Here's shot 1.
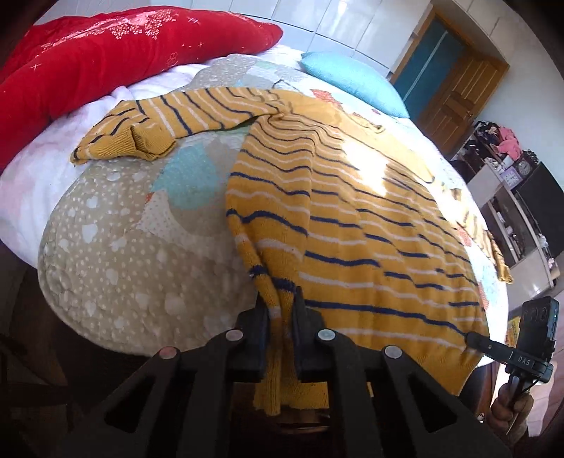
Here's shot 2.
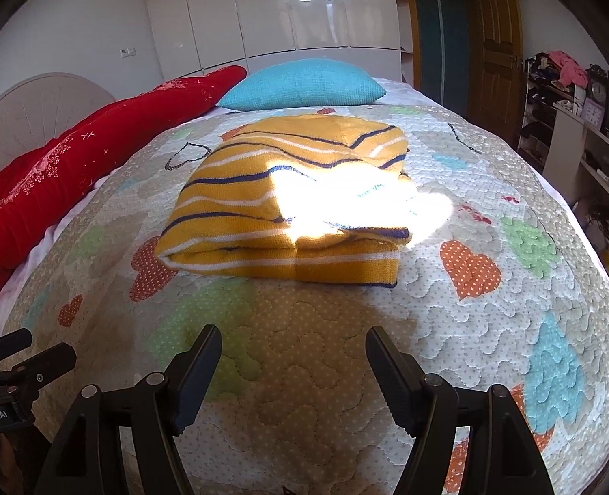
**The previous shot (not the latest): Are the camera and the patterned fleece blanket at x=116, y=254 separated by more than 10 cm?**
yes

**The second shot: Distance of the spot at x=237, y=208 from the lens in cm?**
approx. 17.9 cm

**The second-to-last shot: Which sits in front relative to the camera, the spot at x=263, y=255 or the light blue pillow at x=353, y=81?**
the spot at x=263, y=255

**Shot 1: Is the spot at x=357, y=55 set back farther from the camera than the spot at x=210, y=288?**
yes

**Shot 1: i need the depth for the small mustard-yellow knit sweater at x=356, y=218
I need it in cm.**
approx. 22.3 cm

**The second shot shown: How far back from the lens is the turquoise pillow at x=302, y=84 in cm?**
approx. 52.3 cm

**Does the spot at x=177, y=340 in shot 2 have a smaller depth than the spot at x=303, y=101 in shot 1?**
yes

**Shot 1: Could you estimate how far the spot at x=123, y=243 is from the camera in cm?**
approx. 13.8 cm

